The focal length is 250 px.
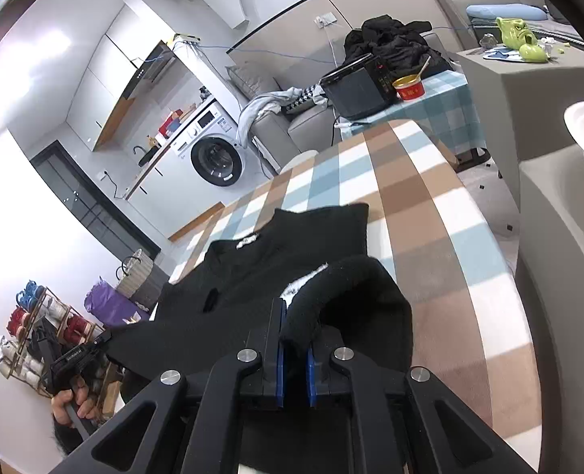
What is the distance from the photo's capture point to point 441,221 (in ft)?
0.730

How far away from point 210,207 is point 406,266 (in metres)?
2.450

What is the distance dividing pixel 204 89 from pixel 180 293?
1.844m

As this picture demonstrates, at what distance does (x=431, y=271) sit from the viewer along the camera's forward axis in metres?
0.195

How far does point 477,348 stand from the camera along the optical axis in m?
0.124

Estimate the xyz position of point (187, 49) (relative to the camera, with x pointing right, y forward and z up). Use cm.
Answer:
(-77.9, 132.2, 142.2)

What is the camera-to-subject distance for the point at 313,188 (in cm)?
45.2

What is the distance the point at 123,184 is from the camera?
2.662 m

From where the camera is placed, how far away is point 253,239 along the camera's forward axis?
17.29 inches

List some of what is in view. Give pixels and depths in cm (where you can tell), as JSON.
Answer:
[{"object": "black box-shaped appliance", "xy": [356, 89], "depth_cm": 75.8}, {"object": "white care label", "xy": [304, 281]}, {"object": "red round paper bowl", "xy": [409, 85], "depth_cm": 66.8}]

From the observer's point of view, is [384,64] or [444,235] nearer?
[444,235]

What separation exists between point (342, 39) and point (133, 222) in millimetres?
3102

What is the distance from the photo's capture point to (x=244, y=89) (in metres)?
1.644

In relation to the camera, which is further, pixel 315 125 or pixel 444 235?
pixel 315 125

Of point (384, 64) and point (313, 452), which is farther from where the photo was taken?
point (384, 64)

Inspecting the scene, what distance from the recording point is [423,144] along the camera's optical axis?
0.335 metres

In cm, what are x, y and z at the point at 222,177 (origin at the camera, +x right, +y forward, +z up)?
(-60.0, 203.4, 52.1)

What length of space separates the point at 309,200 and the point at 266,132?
1.266 m
